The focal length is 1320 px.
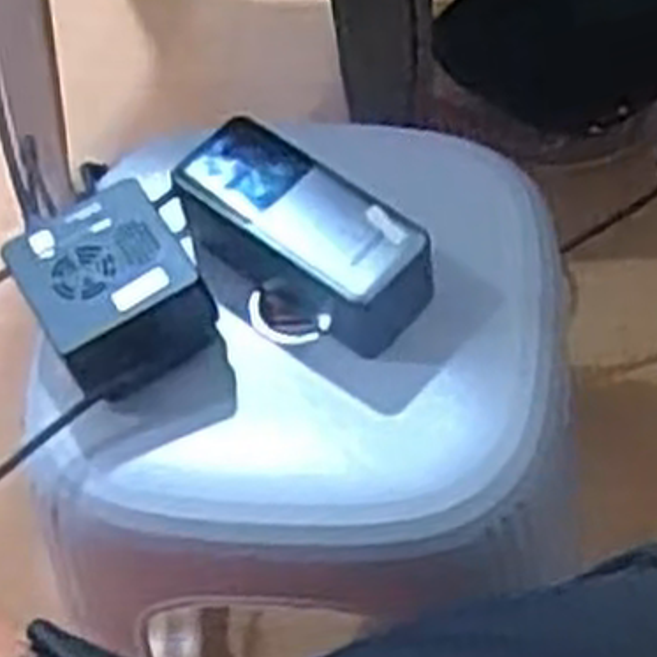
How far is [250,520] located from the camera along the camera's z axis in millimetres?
607

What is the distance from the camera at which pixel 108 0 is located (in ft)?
3.970

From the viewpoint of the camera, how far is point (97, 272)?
0.617m

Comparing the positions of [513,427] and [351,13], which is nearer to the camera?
[513,427]

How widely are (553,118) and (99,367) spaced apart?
45.5 centimetres

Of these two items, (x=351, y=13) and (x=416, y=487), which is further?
(x=351, y=13)

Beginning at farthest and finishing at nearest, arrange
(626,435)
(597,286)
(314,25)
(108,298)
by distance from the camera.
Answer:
(314,25)
(597,286)
(626,435)
(108,298)

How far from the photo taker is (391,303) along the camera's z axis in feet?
2.100

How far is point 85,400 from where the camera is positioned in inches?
24.39

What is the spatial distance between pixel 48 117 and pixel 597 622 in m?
0.694

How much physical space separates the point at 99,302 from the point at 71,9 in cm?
67.0

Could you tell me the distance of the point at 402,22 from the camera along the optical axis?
93.7 centimetres

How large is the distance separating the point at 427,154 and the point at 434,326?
11.5cm

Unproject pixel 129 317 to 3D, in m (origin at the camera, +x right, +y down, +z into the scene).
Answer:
(-0.089, -0.005, 0.606)

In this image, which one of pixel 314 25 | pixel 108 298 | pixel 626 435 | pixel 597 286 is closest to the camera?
pixel 108 298

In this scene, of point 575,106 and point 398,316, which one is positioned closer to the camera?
point 398,316

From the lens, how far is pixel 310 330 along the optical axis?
26.31 inches

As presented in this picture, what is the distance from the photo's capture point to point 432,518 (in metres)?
0.599

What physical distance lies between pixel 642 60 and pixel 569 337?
0.235 m

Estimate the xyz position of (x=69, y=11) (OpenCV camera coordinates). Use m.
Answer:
(-0.228, -0.281, 1.209)

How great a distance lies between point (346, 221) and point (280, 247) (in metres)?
0.033

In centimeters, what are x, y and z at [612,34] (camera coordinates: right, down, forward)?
(17.7, -18.4, 81.9)

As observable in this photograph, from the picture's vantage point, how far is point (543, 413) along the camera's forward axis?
0.616m
